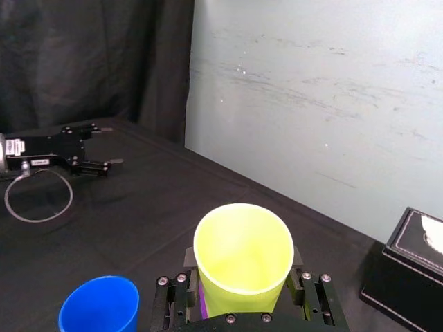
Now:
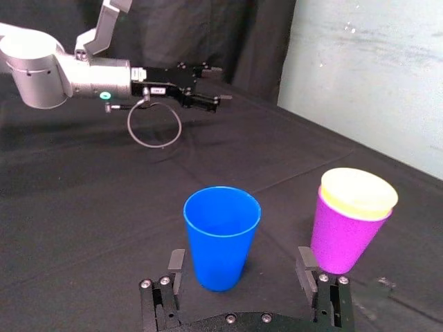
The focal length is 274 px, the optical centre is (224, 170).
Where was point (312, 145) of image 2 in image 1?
[211, 189]
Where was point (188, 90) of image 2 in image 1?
[74, 159]
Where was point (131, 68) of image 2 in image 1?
[5, 141]
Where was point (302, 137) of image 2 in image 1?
[202, 180]
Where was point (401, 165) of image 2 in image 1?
[286, 200]
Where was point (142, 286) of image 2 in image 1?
out of view
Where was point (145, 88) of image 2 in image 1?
[24, 162]
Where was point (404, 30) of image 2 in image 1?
[282, 75]
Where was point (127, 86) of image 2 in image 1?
[1, 162]
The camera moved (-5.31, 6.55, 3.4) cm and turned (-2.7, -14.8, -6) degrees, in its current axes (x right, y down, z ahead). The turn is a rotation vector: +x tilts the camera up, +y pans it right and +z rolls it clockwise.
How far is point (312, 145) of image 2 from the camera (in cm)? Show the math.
Same point in image 1: (211, 189)
Lens distortion: small
Without the rotation = (211, 189) rotated by (2.7, 14.8, 6) degrees = (281, 179)
Shift in y = 179 - 145 = 34 px
Pixels from centre = 179 - 170 = 9 px
Depth = (focal length × move down - pixels from centre × move ahead) / shift = (274 × 6.55 - 9 × 3.4) / 34 = (1794.7 - 30.6) / 34 = 1764.1 / 34 = 51.9 cm
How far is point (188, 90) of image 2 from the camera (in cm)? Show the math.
Same point in image 1: (74, 159)
Lens distortion: small
Without the rotation = (74, 159) rotated by (2.7, 14.8, 6) degrees = (158, 137)
Shift in y = 137 - 90 = 47 px
Pixels from centre = 137 - 170 = -33 px
Depth = (focal length × move down - pixels from centre × move ahead) / shift = (274 × 6.55 - (-33) × 3.4) / 47 = (1794.7 - (-112.2)) / 47 = 1906.9 / 47 = 40.6 cm
